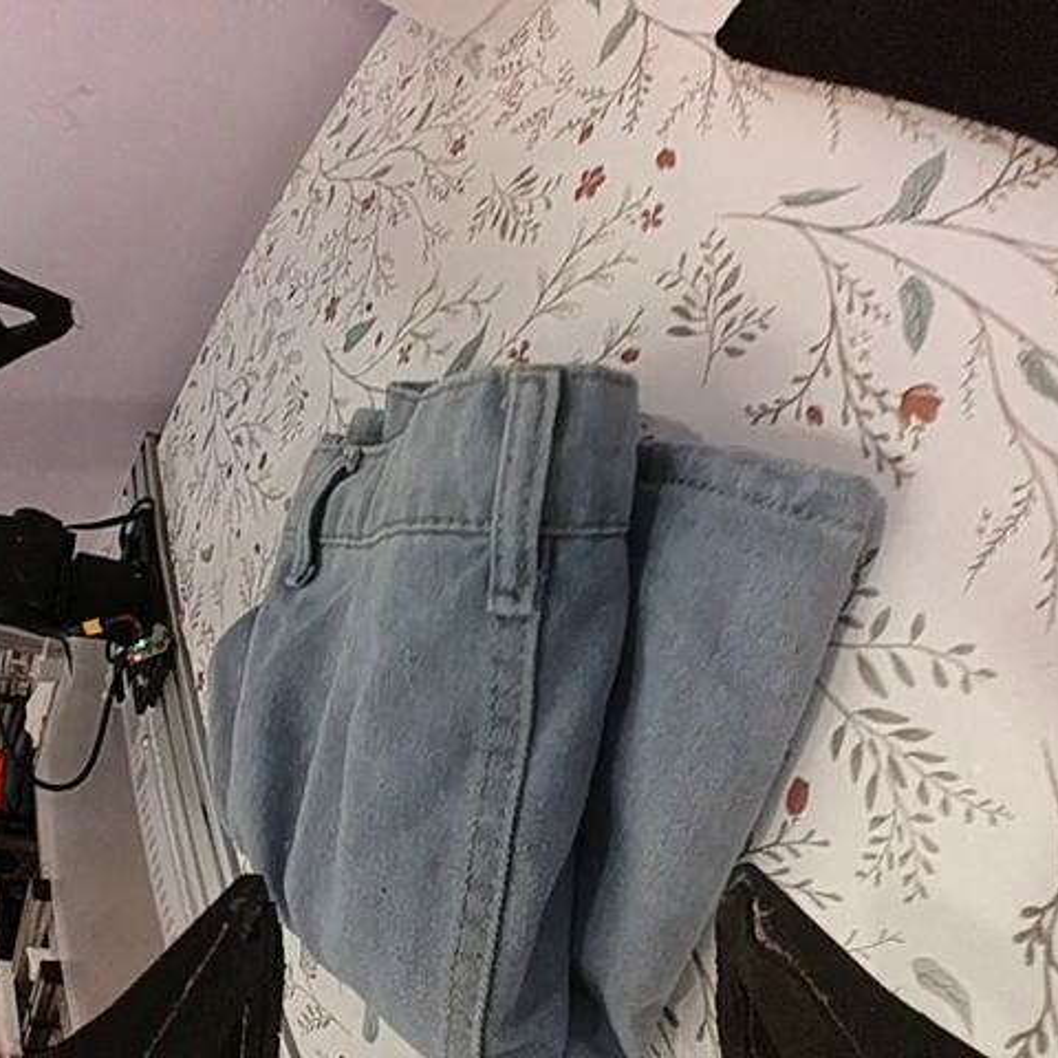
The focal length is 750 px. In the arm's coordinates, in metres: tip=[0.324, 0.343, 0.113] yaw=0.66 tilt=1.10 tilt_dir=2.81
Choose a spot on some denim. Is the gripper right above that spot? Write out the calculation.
Denim: pixel (510, 699)
Where the gripper would land: (815, 848)
Offset right in the picture ≈ -0.050 m
Offset up in the picture ≈ 0.043 m
Picture right, in the arm's axes = (cos(yaw), sin(yaw)) = (cos(0.66), sin(0.66)) = (0.790, 0.613)
Picture up, in the arm's axes = (-sin(yaw), cos(yaw)) = (-0.613, 0.790)
Move = offset right × picture right + offset up × picture up = -0.050 × (0.790, 0.613) + 0.043 × (-0.613, 0.790) = (-0.066, 0.003) m
New position = tip + move = (0.324, 0.343) + (-0.066, 0.003) = (0.258, 0.346) m
Distance to move = √((-0.066)² + 0.003²) = 0.066 m
Lined up (within 0.02 m)? 0.066 ≥ 0.02, so no
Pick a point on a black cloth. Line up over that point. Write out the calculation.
Black cloth: pixel (1028, 82)
Where the gripper would land: (815, 848)
Offset right in the picture ≈ 0.115 m
Offset up in the picture ≈ 0.168 m
Picture right, in the arm's axes = (cos(yaw), sin(yaw)) = (cos(0.66), sin(0.66)) = (0.790, 0.613)
Picture up, in the arm's axes = (-sin(yaw), cos(yaw)) = (-0.613, 0.790)
Move = offset right × picture right + offset up × picture up = 0.115 × (0.790, 0.613) + 0.168 × (-0.613, 0.790) = (-0.012, 0.203) m
New position = tip + move = (0.324, 0.343) + (-0.012, 0.203) = (0.312, 0.546) m
Distance to move = √((-0.012)² + 0.203²) = 0.203 m
Lined up before moving (within 0.02 m)? 0.203 ≥ 0.02, so no
